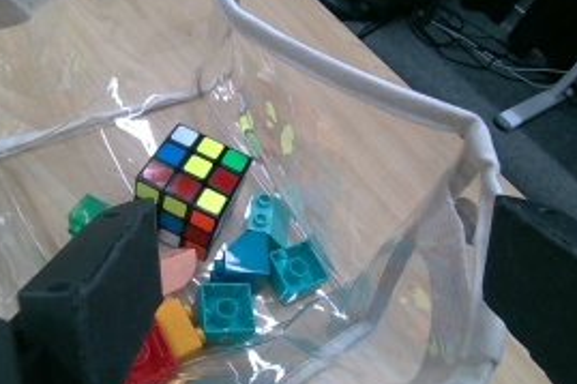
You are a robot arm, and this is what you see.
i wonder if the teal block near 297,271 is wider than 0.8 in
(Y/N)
Y.
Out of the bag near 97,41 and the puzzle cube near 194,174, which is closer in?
It looks like the puzzle cube is nearer.
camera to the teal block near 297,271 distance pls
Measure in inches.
I'd say 12.7 in.
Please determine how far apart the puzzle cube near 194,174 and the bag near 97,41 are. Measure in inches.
I'd say 8.1 in.
